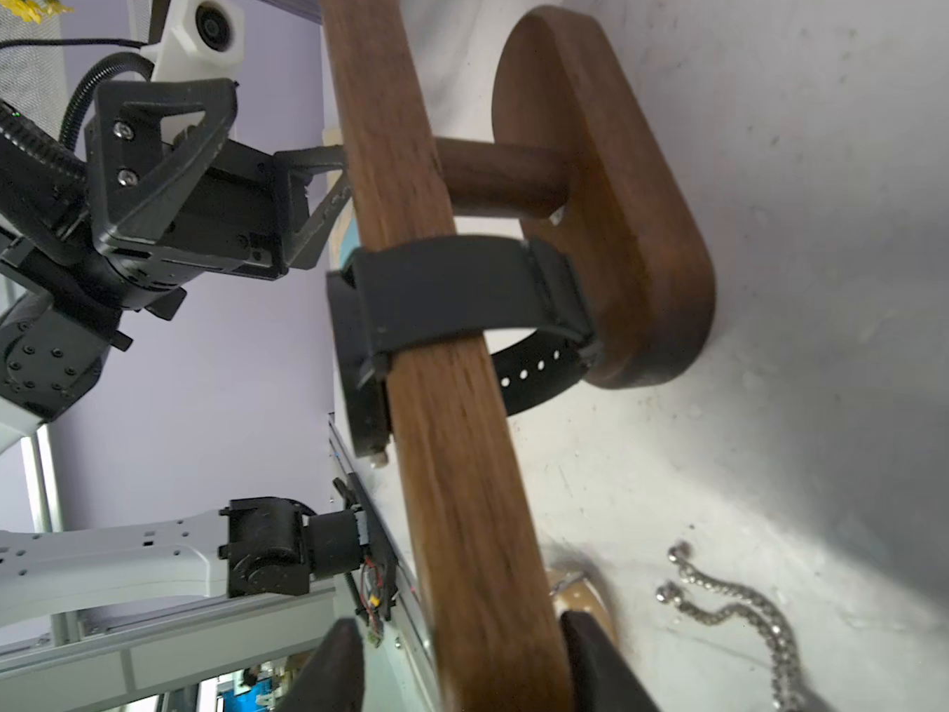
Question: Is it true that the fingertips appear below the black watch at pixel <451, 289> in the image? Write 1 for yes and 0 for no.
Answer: 1

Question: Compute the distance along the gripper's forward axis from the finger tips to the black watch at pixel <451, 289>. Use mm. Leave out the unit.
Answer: 24

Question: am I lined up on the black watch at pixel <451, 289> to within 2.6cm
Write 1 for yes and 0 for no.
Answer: 0

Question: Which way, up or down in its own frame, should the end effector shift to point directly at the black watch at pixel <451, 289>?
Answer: up

